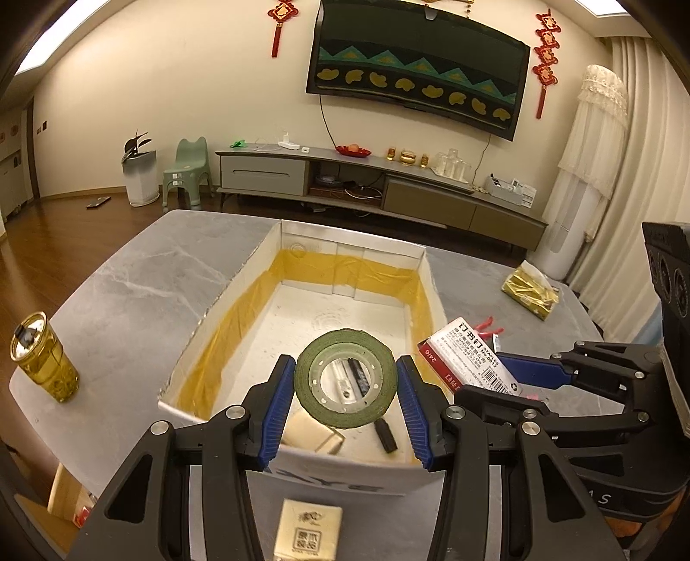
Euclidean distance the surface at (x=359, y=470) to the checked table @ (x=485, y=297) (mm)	checked table not found
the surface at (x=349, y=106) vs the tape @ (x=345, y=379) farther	surface at (x=349, y=106)
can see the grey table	yes
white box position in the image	(x=276, y=310)
